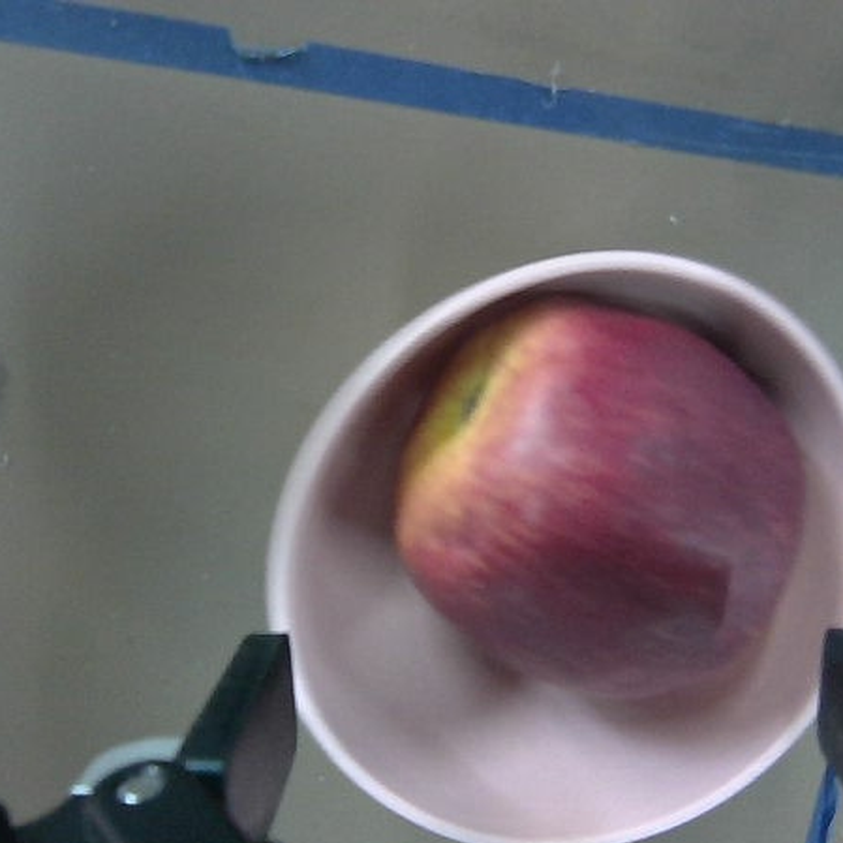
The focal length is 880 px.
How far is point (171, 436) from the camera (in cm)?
20.7
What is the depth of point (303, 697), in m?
0.170
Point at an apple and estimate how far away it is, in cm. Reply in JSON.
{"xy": [601, 489], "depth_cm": 15.8}
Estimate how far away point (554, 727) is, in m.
0.203
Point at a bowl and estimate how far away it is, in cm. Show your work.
Pixel: (489, 759)
Edges: (487, 277), (667, 829)
Apparent size = sqrt((667 - 487)^2 + (829 - 277)^2) = 581 px
Real size ≈ 12.9 cm
Depth = focal length * real size / apparent size = 880 * 12.9 / 581 = 19.5 cm
